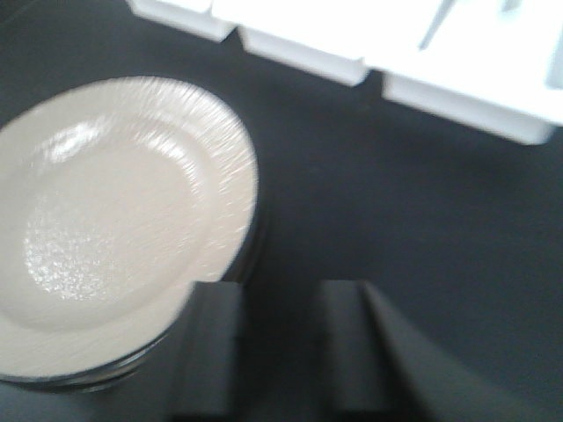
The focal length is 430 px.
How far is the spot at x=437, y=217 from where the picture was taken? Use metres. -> 0.339 metres.
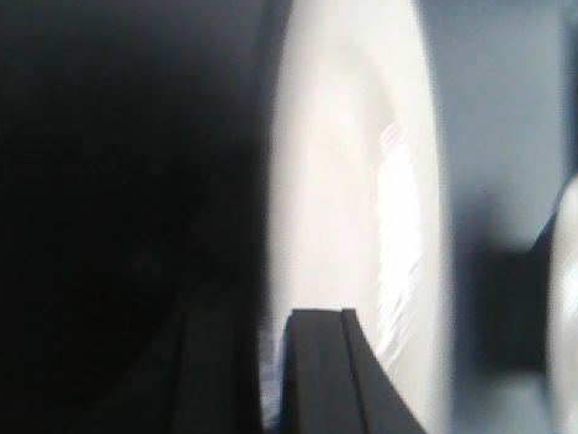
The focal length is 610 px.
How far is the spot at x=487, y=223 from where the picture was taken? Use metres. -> 0.460 metres.
